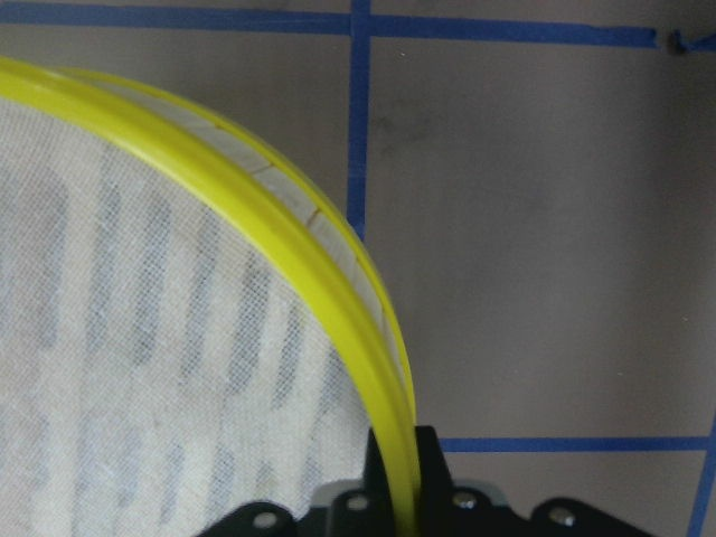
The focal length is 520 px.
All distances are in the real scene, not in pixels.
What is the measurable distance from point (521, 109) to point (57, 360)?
24.3 centimetres

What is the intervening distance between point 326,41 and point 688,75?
0.631 ft

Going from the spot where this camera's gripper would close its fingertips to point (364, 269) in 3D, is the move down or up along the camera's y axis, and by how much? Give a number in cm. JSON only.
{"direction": "up", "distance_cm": 5.9}

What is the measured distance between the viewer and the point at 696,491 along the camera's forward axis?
345 mm

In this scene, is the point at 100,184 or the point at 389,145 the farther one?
the point at 389,145

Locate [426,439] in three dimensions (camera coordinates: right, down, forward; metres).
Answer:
(0.018, 0.049, 0.146)

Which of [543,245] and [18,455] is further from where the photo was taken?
[543,245]

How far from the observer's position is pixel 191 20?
25.3 centimetres

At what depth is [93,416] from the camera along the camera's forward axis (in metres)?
0.192

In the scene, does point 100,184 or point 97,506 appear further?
point 97,506

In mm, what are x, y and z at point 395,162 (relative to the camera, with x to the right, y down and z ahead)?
(16, -55, 277)

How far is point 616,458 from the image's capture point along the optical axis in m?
0.335

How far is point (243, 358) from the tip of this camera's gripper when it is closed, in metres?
0.061

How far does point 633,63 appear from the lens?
10.62 inches

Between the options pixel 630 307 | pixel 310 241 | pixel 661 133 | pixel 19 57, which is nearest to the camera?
pixel 310 241

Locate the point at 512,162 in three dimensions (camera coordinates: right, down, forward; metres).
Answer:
(0.080, -0.056, 0.281)

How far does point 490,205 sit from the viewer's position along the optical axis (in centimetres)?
28.6

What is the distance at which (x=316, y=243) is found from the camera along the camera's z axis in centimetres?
12.0

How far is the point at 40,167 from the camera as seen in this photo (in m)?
0.160

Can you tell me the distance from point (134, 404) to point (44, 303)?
0.047 m

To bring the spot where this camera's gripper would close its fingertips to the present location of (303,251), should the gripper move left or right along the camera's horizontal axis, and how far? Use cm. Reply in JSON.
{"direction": "left", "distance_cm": 2.4}

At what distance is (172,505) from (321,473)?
2.60 inches

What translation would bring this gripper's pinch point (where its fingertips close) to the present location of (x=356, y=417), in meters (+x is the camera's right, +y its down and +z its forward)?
(-0.013, -0.012, 0.004)

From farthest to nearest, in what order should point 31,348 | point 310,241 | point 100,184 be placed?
point 31,348
point 100,184
point 310,241

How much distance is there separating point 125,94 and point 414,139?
0.179 metres

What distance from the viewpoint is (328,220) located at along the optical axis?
0.147 m

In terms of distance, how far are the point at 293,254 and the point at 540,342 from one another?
0.774ft
